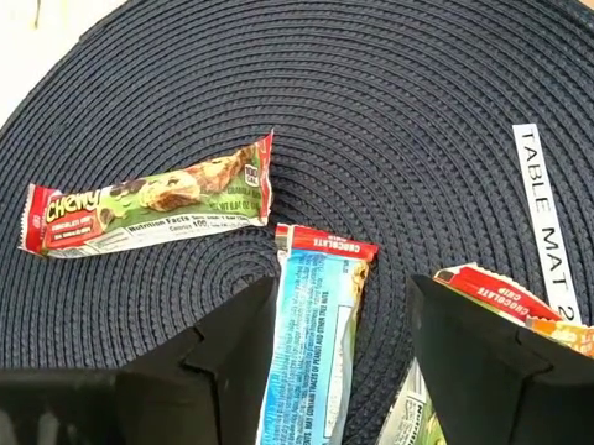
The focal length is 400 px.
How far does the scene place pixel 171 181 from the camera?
0.174 metres

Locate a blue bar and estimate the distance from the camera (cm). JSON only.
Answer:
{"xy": [317, 334], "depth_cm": 14.8}

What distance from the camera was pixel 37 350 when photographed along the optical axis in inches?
7.71

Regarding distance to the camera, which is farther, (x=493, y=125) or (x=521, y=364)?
(x=493, y=125)

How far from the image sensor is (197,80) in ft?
0.714

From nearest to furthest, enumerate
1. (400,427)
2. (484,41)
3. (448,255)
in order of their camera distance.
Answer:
1. (400,427)
2. (448,255)
3. (484,41)

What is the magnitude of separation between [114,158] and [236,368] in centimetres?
18.0

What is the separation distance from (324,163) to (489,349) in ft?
0.430

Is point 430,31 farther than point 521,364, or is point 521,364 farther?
point 430,31

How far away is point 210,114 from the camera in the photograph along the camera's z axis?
208 mm

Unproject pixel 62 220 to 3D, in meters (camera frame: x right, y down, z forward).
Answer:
(-0.109, -0.001, 0.188)

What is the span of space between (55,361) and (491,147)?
8.77 inches

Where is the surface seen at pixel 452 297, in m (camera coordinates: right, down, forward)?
(0.035, 0.017, 0.088)

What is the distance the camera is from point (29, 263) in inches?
8.33

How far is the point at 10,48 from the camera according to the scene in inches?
10.39

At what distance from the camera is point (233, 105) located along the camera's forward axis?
0.678 ft

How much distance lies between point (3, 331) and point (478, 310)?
225mm

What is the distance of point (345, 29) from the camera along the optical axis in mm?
203
